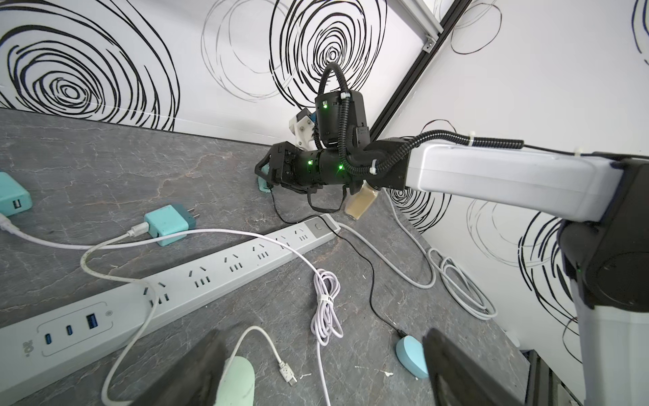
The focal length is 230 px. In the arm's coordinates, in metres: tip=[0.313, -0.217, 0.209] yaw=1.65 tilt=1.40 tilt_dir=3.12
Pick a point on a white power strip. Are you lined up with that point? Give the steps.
White power strip: at (66, 350)
Going straight down, the gripper lands: below the image
Error right in the image ≈ -0.127 m
Error up in the image ≈ 0.029 m
Image right, in the arm's axes = (cos(yaw), sin(yaw)) = (cos(1.65), sin(1.65)) = (-0.079, 0.997)
Image up, in the arm's axes = (-sin(yaw), cos(yaw)) = (-0.997, -0.079)
Move = error right × image right + error up × image up = -0.127 × (-0.079, 0.997) + 0.029 × (-0.997, -0.079) = (-0.019, -0.129) m
New position = tip + move = (0.313, -0.217) + (-0.019, -0.129) = (0.294, -0.346) m
Length of the move = √((-0.019)² + (-0.129)²) = 0.130 m
Lined up (within 0.02 m)? 0.130 ≥ 0.02, so no
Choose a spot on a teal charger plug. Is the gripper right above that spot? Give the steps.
Teal charger plug: at (167, 220)
Going straight down, the gripper lands: below the image
Error right in the image ≈ -0.125 m
Error up in the image ≈ 0.174 m
Image right, in the arm's axes = (cos(yaw), sin(yaw)) = (cos(1.65), sin(1.65)) = (-0.079, 0.997)
Image up, in the arm's axes = (-sin(yaw), cos(yaw)) = (-0.997, -0.079)
Move = error right × image right + error up × image up = -0.125 × (-0.079, 0.997) + 0.174 × (-0.997, -0.079) = (-0.164, -0.138) m
New position = tip + move = (0.313, -0.217) + (-0.164, -0.138) = (0.149, -0.355) m
Length of the move = √((-0.164)² + (-0.138)²) = 0.214 m
Lined up (within 0.02 m)? 0.214 ≥ 0.02, so no
